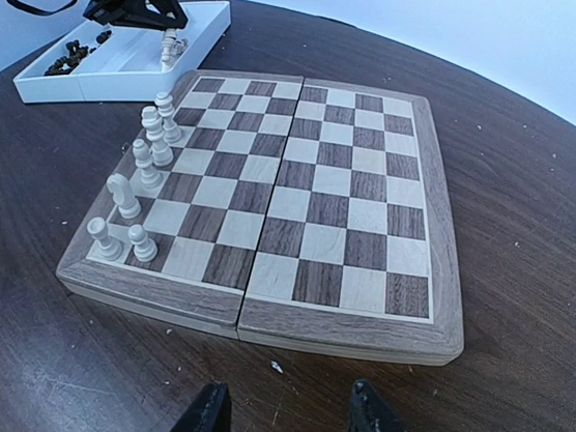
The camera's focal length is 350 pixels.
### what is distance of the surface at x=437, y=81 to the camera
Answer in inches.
Approx. 18 in.

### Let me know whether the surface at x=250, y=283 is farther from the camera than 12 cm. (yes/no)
Yes.

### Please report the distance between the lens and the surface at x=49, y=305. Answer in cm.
Approx. 22 cm.

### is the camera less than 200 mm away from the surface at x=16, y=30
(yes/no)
No.

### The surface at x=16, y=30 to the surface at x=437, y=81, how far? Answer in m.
Approx. 0.79 m.

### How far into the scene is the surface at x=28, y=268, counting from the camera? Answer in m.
Approx. 0.24 m.

